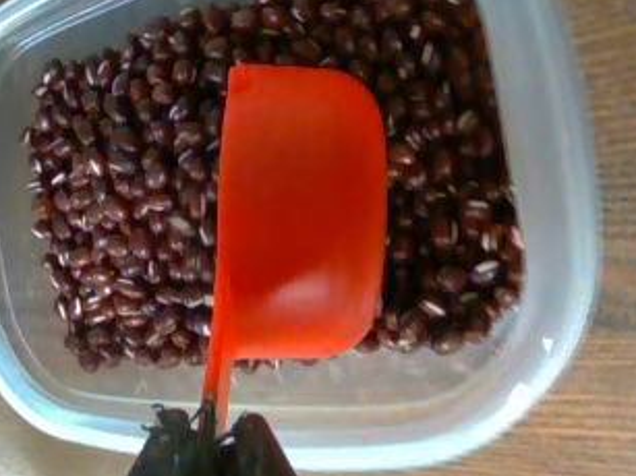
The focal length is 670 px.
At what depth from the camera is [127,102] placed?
0.176 meters

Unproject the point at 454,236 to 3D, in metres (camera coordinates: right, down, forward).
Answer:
(0.029, 0.000, 0.152)

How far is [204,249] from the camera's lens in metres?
0.166

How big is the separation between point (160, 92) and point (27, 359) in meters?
0.084

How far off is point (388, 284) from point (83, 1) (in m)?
0.100

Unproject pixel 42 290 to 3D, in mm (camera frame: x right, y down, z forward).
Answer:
(-82, 16, 193)

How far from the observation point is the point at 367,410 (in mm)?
140

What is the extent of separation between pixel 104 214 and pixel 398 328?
8.4 centimetres

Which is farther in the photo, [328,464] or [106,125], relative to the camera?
[106,125]

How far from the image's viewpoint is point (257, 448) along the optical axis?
80mm

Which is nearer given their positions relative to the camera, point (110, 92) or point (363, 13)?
point (363, 13)

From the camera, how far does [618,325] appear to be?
0.180 metres

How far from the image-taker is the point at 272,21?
157 millimetres

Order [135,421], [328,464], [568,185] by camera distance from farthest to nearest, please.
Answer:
[135,421] → [328,464] → [568,185]

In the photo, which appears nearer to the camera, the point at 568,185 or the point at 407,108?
the point at 568,185

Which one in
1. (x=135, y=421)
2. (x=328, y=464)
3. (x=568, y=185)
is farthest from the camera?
(x=135, y=421)

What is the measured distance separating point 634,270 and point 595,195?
69mm

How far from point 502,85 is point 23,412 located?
0.145 meters

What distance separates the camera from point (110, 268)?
0.606 ft

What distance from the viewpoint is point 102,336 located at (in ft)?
0.616

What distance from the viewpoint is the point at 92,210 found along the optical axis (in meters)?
0.184

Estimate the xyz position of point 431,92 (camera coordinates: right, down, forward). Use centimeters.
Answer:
(2.4, -3.2, 14.9)

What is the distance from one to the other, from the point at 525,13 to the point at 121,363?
137 mm
